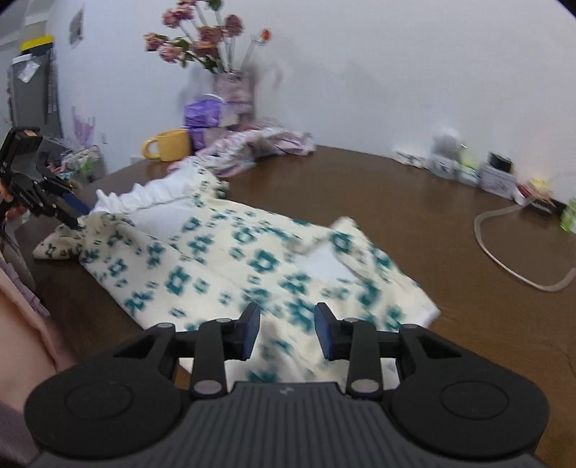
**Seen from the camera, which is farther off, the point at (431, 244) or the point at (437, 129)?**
point at (437, 129)

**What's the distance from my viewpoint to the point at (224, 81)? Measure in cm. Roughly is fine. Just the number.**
71

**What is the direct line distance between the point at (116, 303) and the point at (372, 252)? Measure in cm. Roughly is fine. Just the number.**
29

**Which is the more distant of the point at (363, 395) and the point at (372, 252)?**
point at (372, 252)

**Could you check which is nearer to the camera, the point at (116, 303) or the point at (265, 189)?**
point at (116, 303)

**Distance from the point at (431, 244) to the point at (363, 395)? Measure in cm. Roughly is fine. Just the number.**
35

